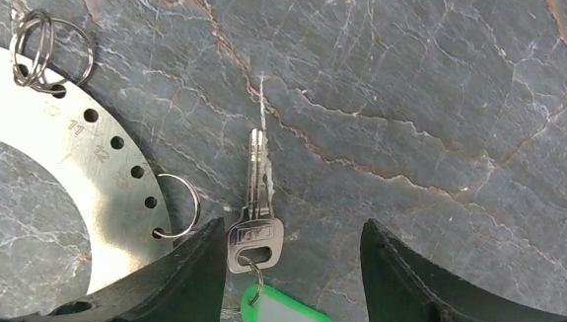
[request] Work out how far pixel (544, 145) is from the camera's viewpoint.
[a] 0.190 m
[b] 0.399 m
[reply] a
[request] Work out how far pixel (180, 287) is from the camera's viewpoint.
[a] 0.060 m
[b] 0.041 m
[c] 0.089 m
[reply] c
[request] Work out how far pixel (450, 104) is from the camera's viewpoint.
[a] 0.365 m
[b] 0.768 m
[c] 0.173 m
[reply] c
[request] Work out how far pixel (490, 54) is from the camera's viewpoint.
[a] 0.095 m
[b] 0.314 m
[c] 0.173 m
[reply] c
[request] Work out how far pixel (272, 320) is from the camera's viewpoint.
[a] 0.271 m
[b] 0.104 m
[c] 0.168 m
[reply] c
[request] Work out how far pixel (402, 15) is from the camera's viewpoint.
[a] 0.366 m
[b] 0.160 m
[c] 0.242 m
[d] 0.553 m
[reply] b
